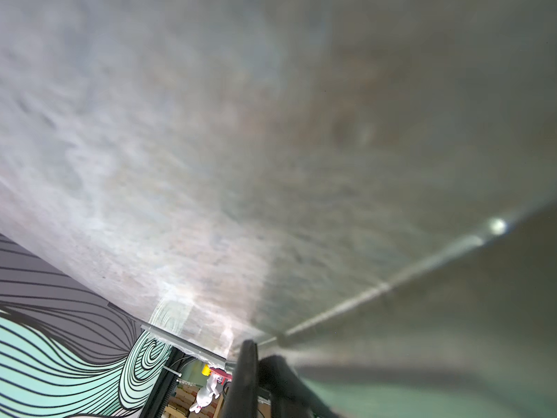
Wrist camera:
Between the spot at <92, 345> and the spot at <124, 355>, what's closest to the camera? Reply in plain English. Answer: Of the spot at <92, 345> and the spot at <124, 355>, the shallower in depth is the spot at <92, 345>.
Report the depth value at the spot at <9, 332>. Measure in centimeters. Reply in plain English. Answer: From the viewpoint of this photo, the spot at <9, 332> is 20.4 centimetres away.
Looking at this photo, is the spot at <34, 350> or the spot at <124, 386> farther from where the picture was taken? Reply in plain English. Answer: Seen from the camera, of the spot at <34, 350> and the spot at <124, 386> the further one is the spot at <124, 386>.
depth of the spot at <291, 335>
Measure in centimeters. Reply in plain English. Answer: The spot at <291, 335> is at a depth of 8.7 centimetres.
How far is the spot at <71, 315> from me, looking through this camera? Measure in centimeters. Reply in plain English. Answer: The camera is separated from the spot at <71, 315> by 26.3 centimetres.
